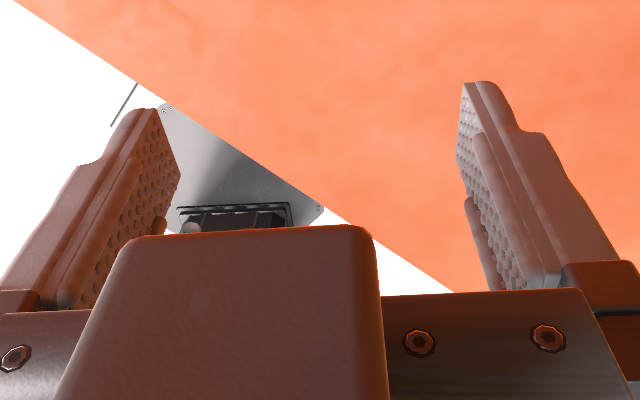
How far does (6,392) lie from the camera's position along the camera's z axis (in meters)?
0.07

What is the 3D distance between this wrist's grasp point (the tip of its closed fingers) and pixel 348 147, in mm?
136

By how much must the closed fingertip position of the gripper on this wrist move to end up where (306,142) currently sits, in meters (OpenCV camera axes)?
(-0.005, -0.013, 0.133)

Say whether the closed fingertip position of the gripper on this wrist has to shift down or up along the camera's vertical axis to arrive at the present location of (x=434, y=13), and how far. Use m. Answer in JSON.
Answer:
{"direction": "up", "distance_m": 0.071}

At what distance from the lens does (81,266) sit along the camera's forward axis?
0.335ft

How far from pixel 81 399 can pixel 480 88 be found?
5.02 inches

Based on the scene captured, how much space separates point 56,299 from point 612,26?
26.7cm

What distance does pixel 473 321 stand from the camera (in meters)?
0.07

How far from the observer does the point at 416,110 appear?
27.3 cm

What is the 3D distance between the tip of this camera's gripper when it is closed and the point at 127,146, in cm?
5.6

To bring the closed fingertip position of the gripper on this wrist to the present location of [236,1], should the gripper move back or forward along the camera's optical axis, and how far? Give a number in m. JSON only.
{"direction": "forward", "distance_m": 0.083}

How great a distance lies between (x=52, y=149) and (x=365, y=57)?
1.25 m

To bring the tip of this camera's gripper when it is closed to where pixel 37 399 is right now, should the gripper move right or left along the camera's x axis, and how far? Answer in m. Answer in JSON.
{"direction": "left", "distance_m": 0.037}

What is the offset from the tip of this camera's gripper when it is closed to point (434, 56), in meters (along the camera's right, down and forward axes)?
(0.064, -0.054, 0.096)

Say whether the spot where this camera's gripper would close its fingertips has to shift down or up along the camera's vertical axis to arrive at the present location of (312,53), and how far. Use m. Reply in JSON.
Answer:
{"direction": "up", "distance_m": 0.056}

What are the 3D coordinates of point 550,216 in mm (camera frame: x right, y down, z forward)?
(47, 3, 97)

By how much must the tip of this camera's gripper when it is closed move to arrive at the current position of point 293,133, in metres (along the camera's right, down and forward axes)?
(-0.013, -0.018, 0.130)

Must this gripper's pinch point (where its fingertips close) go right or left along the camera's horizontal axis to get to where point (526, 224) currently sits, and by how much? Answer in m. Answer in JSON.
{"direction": "right", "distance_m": 0.045}

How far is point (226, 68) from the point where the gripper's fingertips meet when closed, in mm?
127

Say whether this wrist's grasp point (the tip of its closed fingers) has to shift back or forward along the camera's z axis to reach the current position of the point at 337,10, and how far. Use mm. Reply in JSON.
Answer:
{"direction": "forward", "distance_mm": 83}
